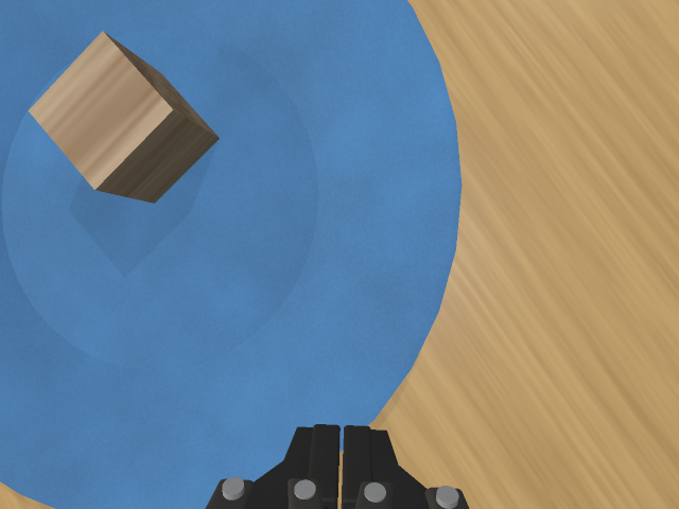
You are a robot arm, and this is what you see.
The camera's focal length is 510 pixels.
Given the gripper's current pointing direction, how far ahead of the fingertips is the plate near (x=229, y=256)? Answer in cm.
Around 5.9 centimeters
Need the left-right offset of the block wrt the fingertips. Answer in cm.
6.4 centimeters left
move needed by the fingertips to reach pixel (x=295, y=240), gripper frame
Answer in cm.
1.7 centimeters left / 3.5 centimeters up / 5.9 centimeters forward
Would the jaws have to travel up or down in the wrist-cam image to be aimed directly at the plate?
Up
